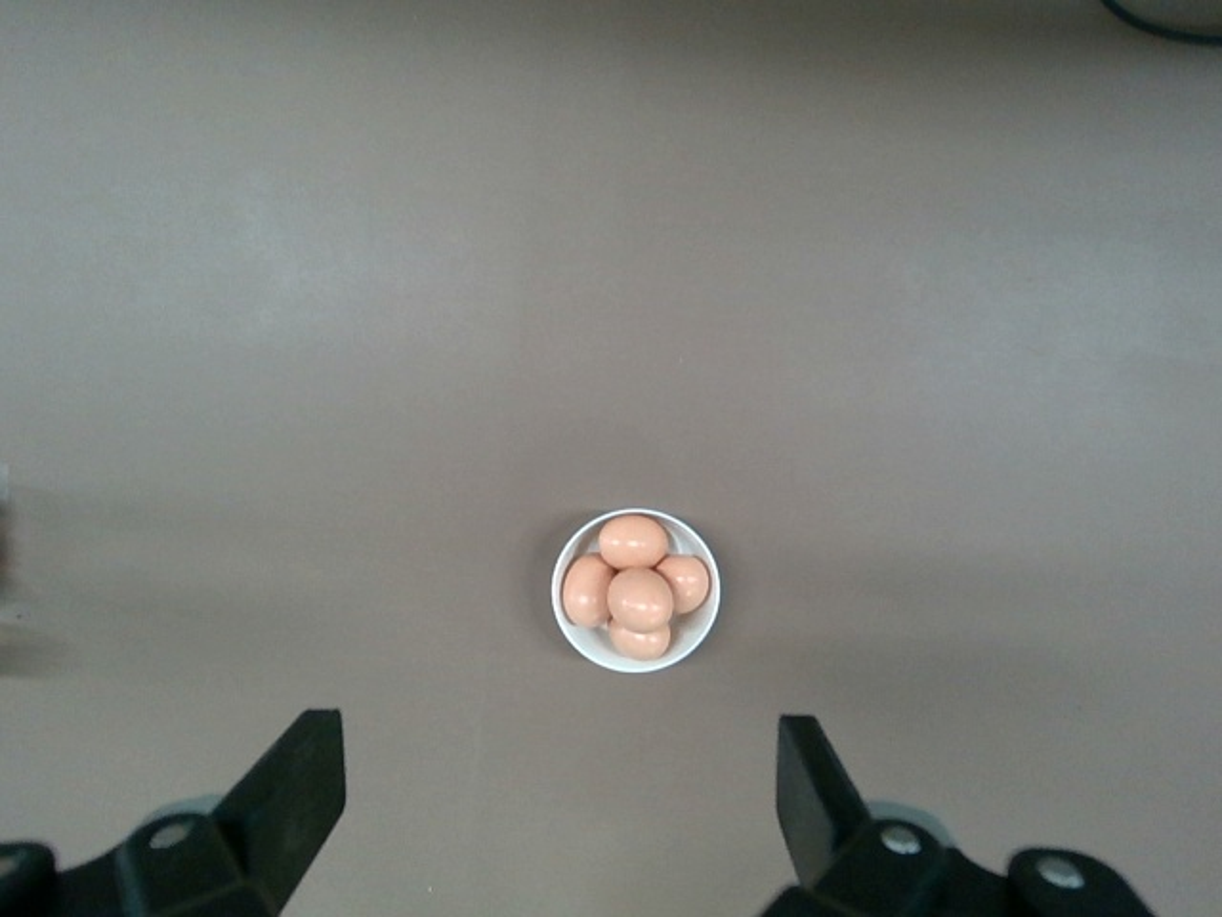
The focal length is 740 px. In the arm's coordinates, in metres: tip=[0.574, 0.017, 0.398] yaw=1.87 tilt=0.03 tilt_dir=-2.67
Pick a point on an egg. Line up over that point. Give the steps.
Egg: at (631, 539)
Going straight down, the gripper lands at: (599, 494)
Offset right in the picture ≈ 0.022 m
Offset up in the picture ≈ -0.027 m
Picture right, in the arm's axes = (cos(yaw), sin(yaw)) = (cos(1.87), sin(1.87)) = (-0.295, 0.956)
Picture up, in the arm's axes = (-sin(yaw), cos(yaw)) = (-0.956, -0.295)
Move = offset right × picture right + offset up × picture up = 0.022 × (-0.295, 0.956) + (-0.027) × (-0.956, -0.295) = (0.019, 0.029) m
New position = tip + move = (0.574, 0.017) + (0.019, 0.029) = (0.593, 0.046) m
Distance to move = √(0.019² + 0.029²) = 0.035 m
Already lined up (within 0.02 m)? 0.035 ≥ 0.02, so no
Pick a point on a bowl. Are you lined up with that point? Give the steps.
Bowl: at (592, 640)
Going straight down, the gripper lands at: (599, 494)
Offset right in the picture ≈ -0.006 m
Offset up in the picture ≈ -0.103 m
Picture right, in the arm's axes = (cos(yaw), sin(yaw)) = (cos(1.87), sin(1.87)) = (-0.295, 0.956)
Picture up, in the arm's axes = (-sin(yaw), cos(yaw)) = (-0.956, -0.295)
Move = offset right × picture right + offset up × picture up = -0.006 × (-0.295, 0.956) + (-0.103) × (-0.956, -0.295) = (0.100, 0.025) m
New position = tip + move = (0.574, 0.017) + (0.100, 0.025) = (0.674, 0.042) m
Distance to move = √(0.100² + 0.025²) = 0.103 m
Lined up (within 0.02 m)? 0.103 ≥ 0.02, so no
